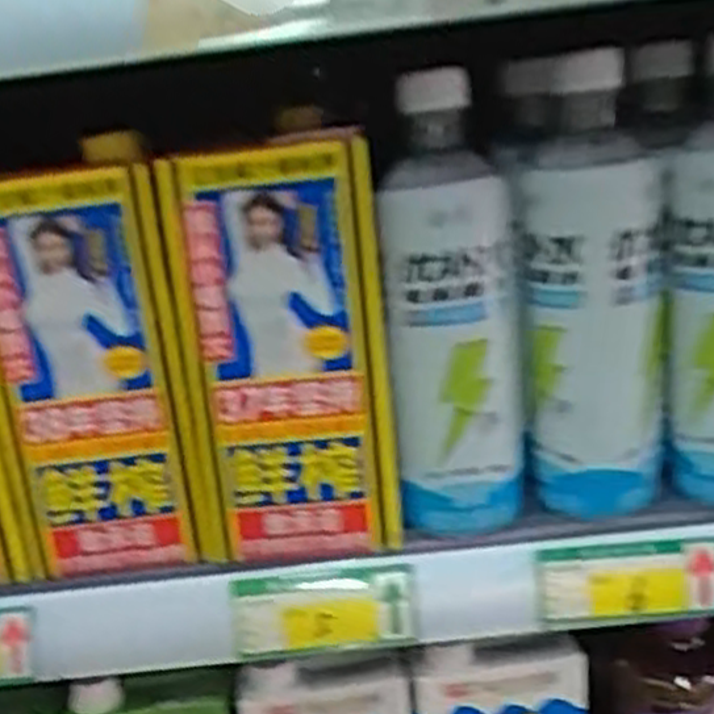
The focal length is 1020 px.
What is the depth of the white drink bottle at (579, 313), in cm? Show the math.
Opposite edges: (590, 48), (587, 519)
Real size ≈ 22.7 cm
Apparent size = √((590 − 587)² + (519 − 48)²) = 471 px
Depth = focal length × real size / apparent size = 1020 × 22.7 / 471 = 49.2 cm
